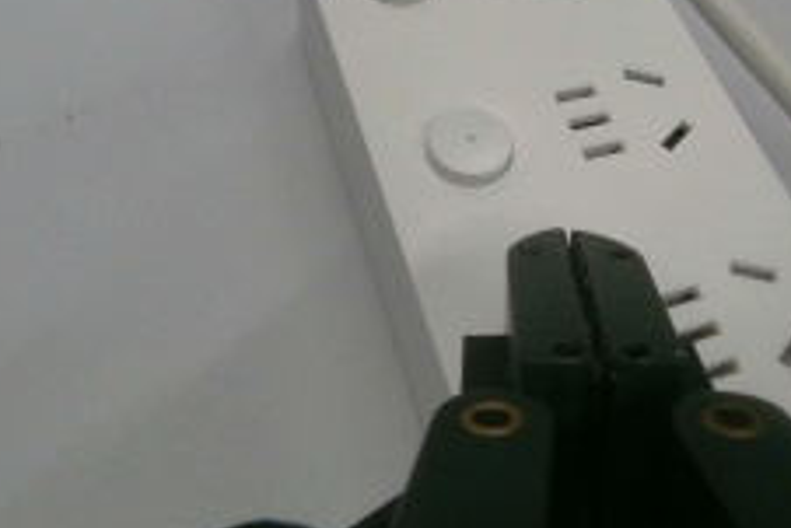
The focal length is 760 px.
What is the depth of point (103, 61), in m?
0.163
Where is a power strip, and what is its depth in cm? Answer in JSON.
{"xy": [530, 106], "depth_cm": 13.3}
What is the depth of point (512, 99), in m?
0.133
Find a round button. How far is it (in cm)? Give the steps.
Location: (470, 145)
Edge pixels: (428, 146), (512, 146)
Apparent span = 512 - 428 = 84 px
Physical span ≈ 1.4 cm
Depth = focal length × physical span / apparent span = 760 × 1.4 / 84 = 12.7 cm
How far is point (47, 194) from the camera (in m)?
0.147
